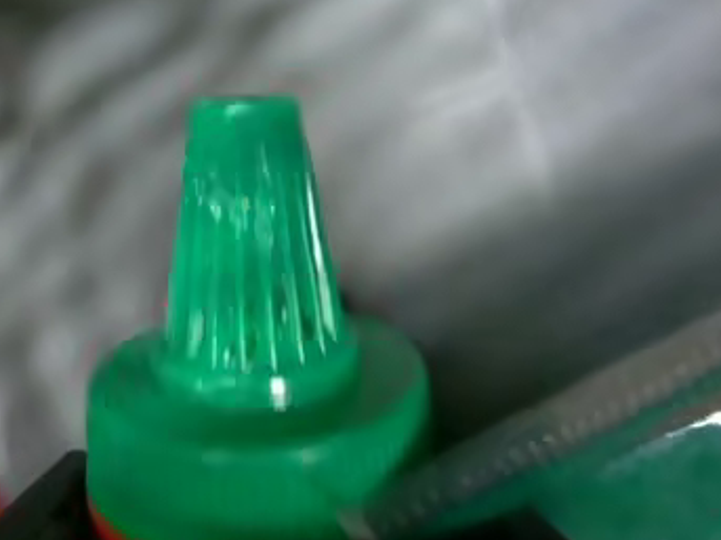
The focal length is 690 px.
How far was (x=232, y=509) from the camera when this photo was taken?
2.71 inches

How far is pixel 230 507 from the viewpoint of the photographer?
0.225ft

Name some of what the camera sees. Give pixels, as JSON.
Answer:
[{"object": "ribbed green nozzle", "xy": [253, 259]}]

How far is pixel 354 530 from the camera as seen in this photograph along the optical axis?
71 mm

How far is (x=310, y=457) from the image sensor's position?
2.77 inches

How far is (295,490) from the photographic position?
70 mm

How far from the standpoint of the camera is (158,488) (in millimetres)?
69

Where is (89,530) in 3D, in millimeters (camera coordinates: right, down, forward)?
(-30, 29, 72)

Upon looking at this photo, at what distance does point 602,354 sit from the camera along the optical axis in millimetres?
123

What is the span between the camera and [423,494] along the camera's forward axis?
0.072 m

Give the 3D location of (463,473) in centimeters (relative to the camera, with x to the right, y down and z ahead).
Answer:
(1.0, 2.1, 7.2)
